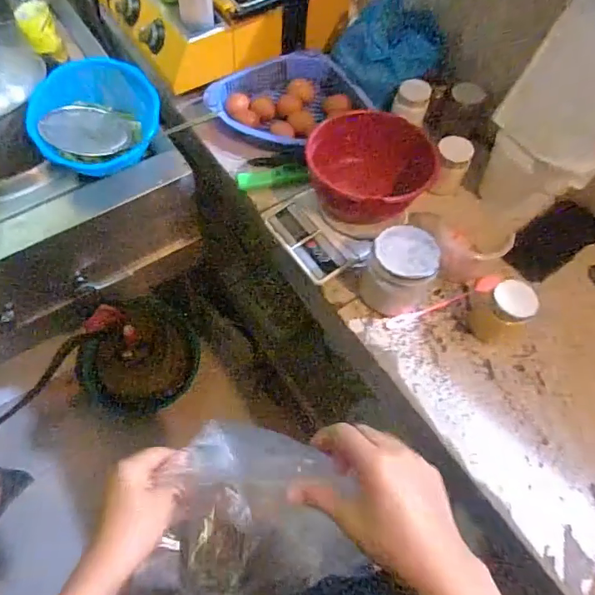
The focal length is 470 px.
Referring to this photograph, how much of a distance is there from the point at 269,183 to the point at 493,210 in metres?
0.36

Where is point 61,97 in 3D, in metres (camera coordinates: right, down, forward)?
(-0.434, -0.367, 0.781)

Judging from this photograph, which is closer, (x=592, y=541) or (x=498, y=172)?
(x=592, y=541)

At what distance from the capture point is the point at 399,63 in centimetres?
83.1

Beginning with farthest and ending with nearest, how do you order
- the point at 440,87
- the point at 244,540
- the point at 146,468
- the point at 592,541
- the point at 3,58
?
the point at 3,58, the point at 440,87, the point at 592,541, the point at 244,540, the point at 146,468

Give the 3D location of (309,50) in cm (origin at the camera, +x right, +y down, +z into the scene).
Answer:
(1.7, -47.6, 88.4)

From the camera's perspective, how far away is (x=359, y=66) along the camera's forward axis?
849 mm

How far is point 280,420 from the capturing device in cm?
123.2

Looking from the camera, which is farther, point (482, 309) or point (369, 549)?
point (482, 309)

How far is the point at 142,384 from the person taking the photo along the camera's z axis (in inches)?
51.13

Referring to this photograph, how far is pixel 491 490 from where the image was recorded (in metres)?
0.62

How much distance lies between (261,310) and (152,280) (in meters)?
0.33

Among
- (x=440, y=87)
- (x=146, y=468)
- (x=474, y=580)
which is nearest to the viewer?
(x=474, y=580)

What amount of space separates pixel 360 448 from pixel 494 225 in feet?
1.80

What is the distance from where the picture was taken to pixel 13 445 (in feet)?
4.31

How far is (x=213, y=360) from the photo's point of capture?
1.31 meters

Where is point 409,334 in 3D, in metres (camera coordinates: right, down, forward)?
(0.151, 0.051, 0.701)

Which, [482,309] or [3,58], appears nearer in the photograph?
[482,309]

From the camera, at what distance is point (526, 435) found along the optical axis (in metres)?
0.65

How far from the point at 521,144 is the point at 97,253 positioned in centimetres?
79.9

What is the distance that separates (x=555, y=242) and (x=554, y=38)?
0.28m

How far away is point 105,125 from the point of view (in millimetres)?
830

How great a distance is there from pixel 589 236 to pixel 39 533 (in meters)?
1.45
